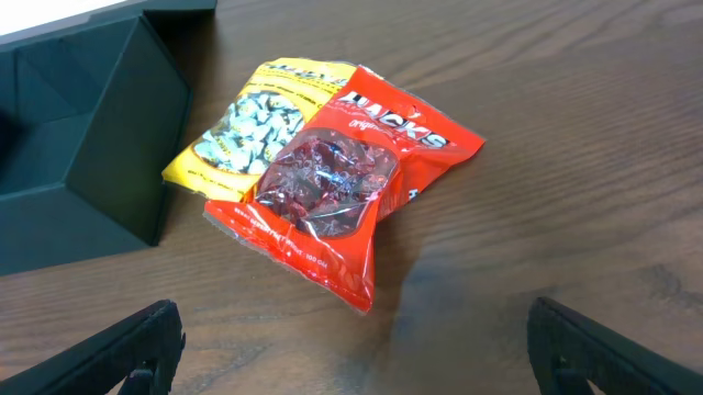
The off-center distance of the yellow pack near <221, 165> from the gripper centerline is 9.2 centimetres to the left.
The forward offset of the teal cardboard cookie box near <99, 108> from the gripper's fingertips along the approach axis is 15.6 centimetres.
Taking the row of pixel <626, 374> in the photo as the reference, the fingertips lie above it.
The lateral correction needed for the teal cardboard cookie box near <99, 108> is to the left.
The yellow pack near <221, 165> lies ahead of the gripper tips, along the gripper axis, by 16.9 centimetres.
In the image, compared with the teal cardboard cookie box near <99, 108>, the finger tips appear lower.
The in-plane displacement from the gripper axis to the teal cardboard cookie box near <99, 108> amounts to 16.0 centimetres to the left and 2.9 centimetres up.
